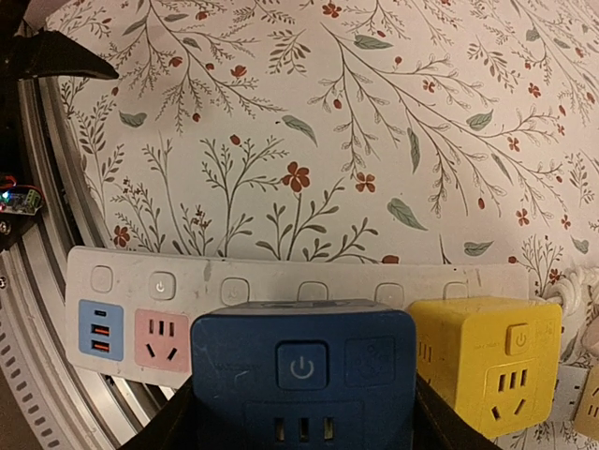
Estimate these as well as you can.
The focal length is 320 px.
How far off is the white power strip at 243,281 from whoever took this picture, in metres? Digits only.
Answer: 0.167
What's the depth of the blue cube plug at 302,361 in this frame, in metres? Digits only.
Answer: 0.073
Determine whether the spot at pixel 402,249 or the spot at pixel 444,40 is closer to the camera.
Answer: spot at pixel 402,249
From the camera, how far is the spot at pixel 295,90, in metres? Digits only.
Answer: 0.222
